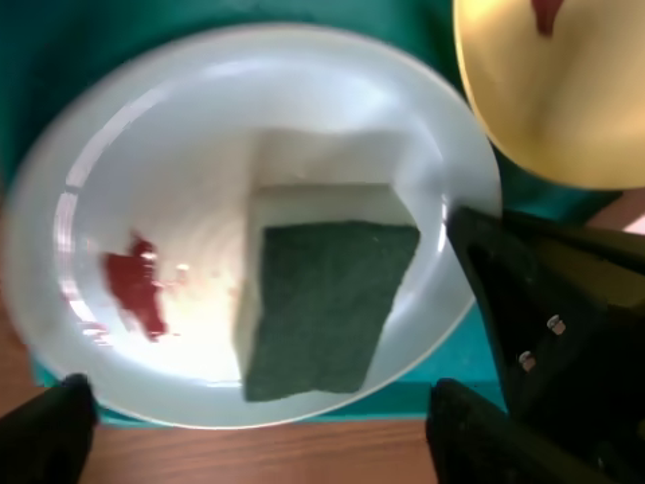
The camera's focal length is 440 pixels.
Relative to the gripper's current aim, how far over and up or down is the turquoise tray located at column 49, row 42?
left by 0.062 meters / up by 0.069 meters
With respect to the gripper, is the green sponge located at column 335, row 264 located on the left or on the right?
right
How much more forward travel do the fingers need to be level with the turquoise tray located at column 49, row 42?
about 0.071 meters
By how much should the gripper move forward to bring its tips level with the green sponge located at column 335, row 264?
about 0.063 meters
